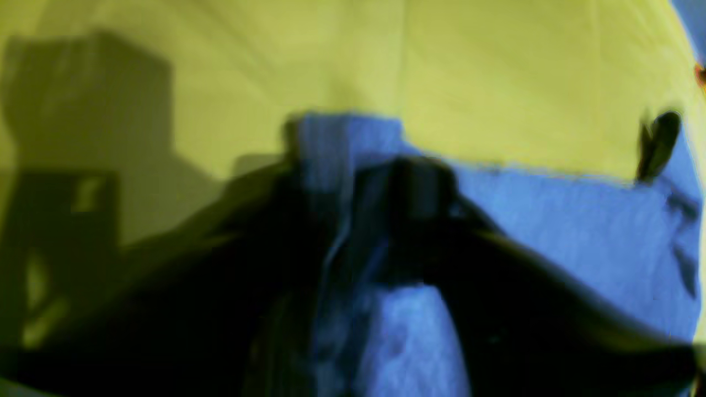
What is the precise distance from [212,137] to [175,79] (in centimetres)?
2.1

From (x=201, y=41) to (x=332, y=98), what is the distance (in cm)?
4.8

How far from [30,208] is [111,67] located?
4.6cm

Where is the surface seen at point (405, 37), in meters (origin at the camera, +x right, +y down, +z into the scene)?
(0.021, -0.075, 0.136)

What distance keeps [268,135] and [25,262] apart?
0.08 m

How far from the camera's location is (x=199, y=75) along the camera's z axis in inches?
3.91

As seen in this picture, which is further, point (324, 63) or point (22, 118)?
point (324, 63)

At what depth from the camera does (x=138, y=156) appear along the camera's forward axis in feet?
0.30

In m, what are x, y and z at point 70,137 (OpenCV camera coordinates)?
(-0.083, -0.019, 0.085)

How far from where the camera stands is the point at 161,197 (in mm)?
94

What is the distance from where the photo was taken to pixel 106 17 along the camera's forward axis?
0.09m

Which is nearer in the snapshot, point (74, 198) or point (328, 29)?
point (74, 198)

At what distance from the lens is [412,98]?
5.43 inches

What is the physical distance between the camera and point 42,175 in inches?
3.21

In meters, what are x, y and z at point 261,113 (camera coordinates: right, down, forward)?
(-0.035, -0.031, 0.107)

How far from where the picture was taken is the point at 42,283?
0.08 meters

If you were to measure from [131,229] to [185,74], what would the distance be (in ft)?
0.17

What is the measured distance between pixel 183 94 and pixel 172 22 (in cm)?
2.3

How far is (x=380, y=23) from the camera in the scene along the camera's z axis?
13.0 centimetres

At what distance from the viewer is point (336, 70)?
0.12 m

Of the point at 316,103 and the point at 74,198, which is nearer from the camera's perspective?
the point at 74,198
